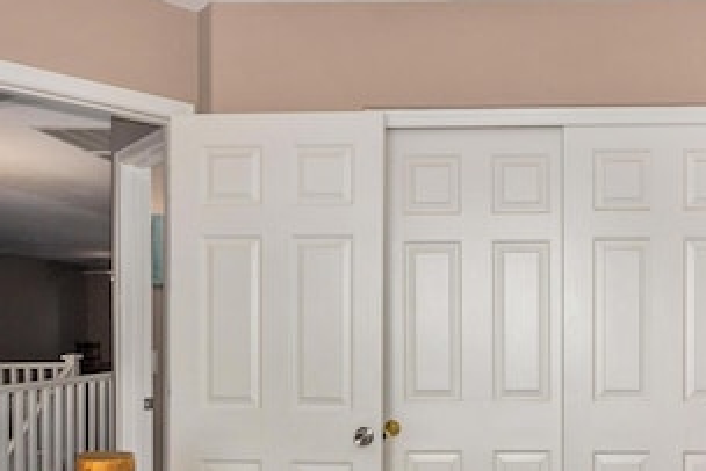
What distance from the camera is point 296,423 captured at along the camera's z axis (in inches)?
92.0

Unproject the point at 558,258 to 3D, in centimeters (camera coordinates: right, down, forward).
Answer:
(78, 9, 234)

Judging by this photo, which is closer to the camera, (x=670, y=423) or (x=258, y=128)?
(x=670, y=423)

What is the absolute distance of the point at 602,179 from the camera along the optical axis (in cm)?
234

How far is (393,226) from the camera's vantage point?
8.26 feet

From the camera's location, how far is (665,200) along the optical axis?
2265 mm

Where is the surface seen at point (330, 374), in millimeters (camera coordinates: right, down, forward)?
(-67, 507, 2334)

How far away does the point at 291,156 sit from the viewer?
2486mm

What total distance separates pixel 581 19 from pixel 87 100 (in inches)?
70.5

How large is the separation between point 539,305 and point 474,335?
0.27 metres

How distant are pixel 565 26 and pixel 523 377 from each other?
132 centimetres

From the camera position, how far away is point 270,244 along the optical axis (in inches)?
97.0

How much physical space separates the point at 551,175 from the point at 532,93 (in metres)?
0.31

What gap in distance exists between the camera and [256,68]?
268 centimetres

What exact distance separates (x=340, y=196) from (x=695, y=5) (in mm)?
1490

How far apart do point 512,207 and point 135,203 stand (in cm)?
180

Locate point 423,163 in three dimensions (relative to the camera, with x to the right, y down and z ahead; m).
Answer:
(0.29, -0.26, 2.53)

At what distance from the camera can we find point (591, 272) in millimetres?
2294

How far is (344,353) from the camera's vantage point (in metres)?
2.33
